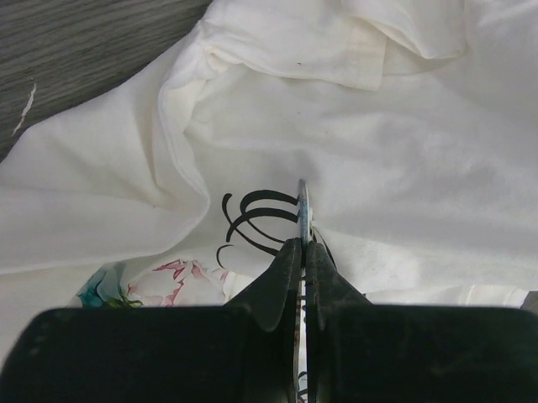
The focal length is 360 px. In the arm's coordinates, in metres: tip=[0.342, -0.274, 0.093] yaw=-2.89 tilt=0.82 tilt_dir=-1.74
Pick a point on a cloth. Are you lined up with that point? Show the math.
Cloth: pixel (464, 128)
Spot straight below the gripper: (273, 230)
Error right in the image ≈ 0.080 m
Error up in the image ≈ 0.051 m
Image right, in the arm's axes = (cos(yaw), sin(yaw)) = (cos(-2.89), sin(-2.89)) = (-0.969, -0.249)
Image up, in the arm's axes = (-sin(yaw), cos(yaw)) = (0.249, -0.969)
Move = error right * image right + error up * image up = 0.080 * (-0.969, -0.249) + 0.051 * (0.249, -0.969) = (-0.065, -0.069) m
New position = tip + move = (0.342, -0.274) + (-0.065, -0.069) = (0.277, -0.343) m
Length of the move = sqrt((-0.065)^2 + (-0.069)^2) = 0.095 m
Lined up (within 0.02 m)? 0.095 >= 0.02, so no
